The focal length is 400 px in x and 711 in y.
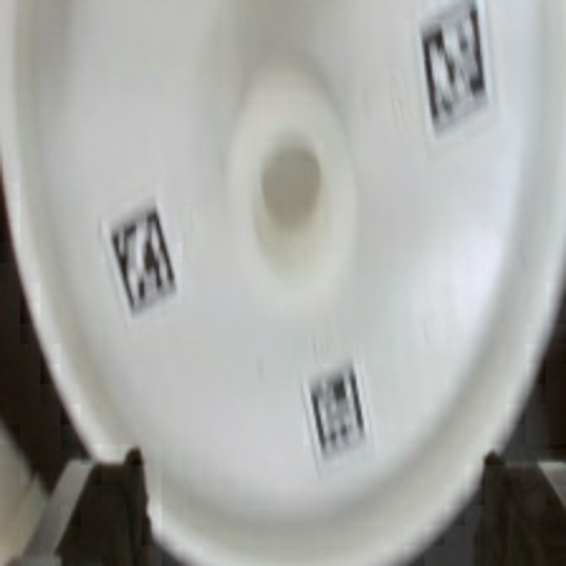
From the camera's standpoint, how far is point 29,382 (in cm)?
17.5

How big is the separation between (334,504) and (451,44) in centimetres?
11.8

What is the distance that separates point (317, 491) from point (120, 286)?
9.9 cm

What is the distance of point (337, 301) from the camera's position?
0.536ft

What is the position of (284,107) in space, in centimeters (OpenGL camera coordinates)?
(-0.1, 2.9, -12.2)

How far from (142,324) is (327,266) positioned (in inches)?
3.15

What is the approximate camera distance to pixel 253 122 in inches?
4.86

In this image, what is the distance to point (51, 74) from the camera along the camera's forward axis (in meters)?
0.144

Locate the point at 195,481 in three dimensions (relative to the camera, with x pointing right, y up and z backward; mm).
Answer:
(-41, -52, -182)

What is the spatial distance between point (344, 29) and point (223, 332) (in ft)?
0.268

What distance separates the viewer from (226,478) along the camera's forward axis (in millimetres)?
182

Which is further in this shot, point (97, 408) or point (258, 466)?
point (258, 466)

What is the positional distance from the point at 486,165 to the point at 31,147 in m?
0.169

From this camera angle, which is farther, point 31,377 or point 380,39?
point 31,377

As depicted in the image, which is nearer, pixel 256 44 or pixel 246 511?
pixel 256 44

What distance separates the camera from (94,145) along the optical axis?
150 millimetres

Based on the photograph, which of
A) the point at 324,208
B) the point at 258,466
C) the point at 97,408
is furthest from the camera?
the point at 258,466

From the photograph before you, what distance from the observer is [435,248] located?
15.9 cm

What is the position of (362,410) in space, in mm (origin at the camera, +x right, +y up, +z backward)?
(33, -33, -174)

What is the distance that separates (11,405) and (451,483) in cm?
19.7

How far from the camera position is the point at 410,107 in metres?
0.148

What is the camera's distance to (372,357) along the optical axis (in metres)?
0.169

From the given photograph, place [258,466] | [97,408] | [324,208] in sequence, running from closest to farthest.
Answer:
1. [324,208]
2. [97,408]
3. [258,466]
